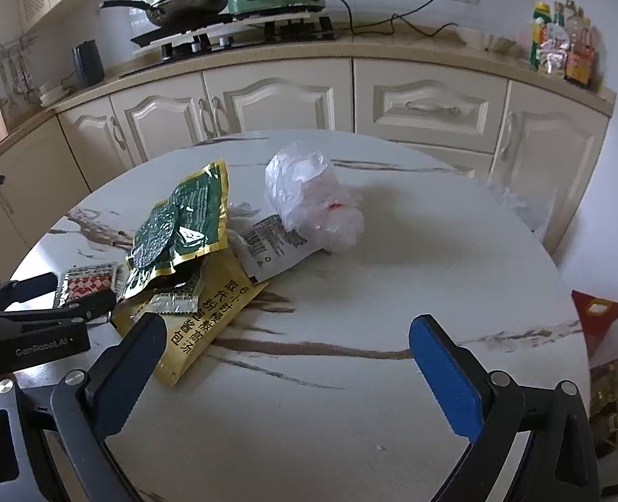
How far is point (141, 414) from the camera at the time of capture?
0.133 meters

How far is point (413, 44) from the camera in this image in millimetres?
565

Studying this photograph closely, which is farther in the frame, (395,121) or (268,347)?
(395,121)

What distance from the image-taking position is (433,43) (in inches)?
24.73

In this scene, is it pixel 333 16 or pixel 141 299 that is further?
pixel 333 16

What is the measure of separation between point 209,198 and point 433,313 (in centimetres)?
16.9

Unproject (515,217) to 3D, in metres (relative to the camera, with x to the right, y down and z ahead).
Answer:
(0.202, -0.029, 0.230)

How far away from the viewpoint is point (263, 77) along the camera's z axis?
0.633 meters

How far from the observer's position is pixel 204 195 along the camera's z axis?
19.4cm

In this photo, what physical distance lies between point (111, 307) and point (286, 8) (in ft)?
2.689

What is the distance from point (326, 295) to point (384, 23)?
44.19 inches

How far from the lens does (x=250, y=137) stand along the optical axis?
0.372 meters

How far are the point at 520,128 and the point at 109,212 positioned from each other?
887 millimetres

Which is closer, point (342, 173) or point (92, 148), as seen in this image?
point (342, 173)

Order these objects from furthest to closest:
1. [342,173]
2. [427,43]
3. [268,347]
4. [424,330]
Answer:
[427,43] → [342,173] → [268,347] → [424,330]

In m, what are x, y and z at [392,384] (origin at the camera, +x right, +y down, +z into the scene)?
(0.047, 0.074, 0.146)

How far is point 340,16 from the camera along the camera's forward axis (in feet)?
2.691

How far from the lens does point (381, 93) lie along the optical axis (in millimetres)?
612

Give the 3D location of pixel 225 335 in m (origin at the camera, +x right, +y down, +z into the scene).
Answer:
(-0.052, 0.054, 0.173)

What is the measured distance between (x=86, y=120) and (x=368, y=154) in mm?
1123

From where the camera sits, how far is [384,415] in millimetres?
134

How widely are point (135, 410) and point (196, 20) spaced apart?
1.055 meters

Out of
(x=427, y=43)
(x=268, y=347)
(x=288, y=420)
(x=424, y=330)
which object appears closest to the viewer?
(x=424, y=330)
